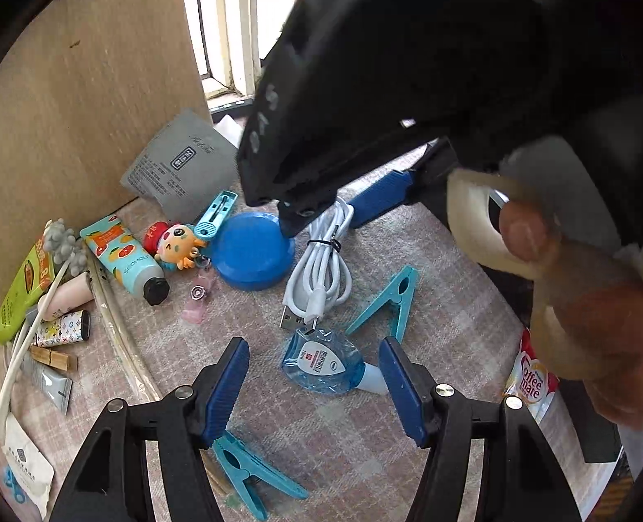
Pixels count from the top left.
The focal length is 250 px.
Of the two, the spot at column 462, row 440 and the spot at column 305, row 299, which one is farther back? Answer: That's the spot at column 305, row 299.
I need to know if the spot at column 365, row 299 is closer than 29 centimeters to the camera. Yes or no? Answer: yes
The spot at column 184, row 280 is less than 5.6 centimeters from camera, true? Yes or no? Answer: no
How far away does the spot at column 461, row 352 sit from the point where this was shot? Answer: Depth: 13.1 centimeters.
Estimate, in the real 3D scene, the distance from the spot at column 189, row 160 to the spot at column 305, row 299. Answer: The distance is about 12.1 centimeters.
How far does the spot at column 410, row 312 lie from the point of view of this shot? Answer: The depth is 14.1 centimeters.
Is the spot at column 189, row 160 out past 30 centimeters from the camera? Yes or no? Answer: no
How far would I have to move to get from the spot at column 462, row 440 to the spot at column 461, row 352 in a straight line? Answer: 9.5 centimeters
